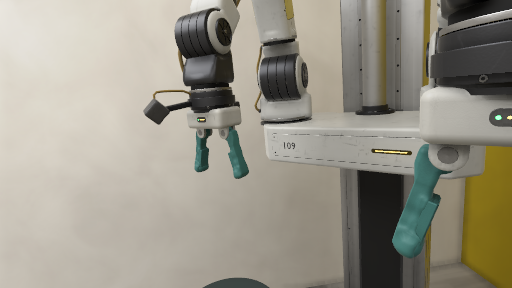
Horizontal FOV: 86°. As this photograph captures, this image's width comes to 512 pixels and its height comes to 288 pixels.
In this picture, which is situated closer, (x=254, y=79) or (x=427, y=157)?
(x=427, y=157)

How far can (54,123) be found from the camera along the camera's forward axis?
1.113 m

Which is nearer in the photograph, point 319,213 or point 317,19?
point 317,19

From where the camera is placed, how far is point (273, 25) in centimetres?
59.7

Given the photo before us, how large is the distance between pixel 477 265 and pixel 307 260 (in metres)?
0.843

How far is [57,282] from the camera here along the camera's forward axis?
4.048 feet

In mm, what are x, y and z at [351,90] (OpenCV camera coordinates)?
(255, -143, 735)

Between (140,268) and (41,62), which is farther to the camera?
(140,268)

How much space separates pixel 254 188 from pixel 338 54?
2.288 feet

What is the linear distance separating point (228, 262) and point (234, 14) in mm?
1181

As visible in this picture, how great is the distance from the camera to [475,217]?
134.4cm

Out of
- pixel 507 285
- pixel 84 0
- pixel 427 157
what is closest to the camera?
pixel 427 157

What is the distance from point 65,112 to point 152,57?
16.33 inches

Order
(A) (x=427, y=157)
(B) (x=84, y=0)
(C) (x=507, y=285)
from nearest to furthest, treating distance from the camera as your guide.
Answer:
(A) (x=427, y=157) < (B) (x=84, y=0) < (C) (x=507, y=285)

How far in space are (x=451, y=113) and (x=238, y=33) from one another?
1106 millimetres

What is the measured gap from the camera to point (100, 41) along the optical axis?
107.8 cm

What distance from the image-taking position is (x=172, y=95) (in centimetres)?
114.5

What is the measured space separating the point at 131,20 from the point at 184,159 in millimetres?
590

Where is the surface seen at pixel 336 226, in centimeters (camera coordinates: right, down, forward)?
(39.2, 40.2, 134.3)

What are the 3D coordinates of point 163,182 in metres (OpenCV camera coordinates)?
(-0.405, 0.169, 1.207)

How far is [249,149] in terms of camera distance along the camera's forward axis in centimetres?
122.4

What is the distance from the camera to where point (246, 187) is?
4.116ft

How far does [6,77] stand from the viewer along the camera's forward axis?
1064mm
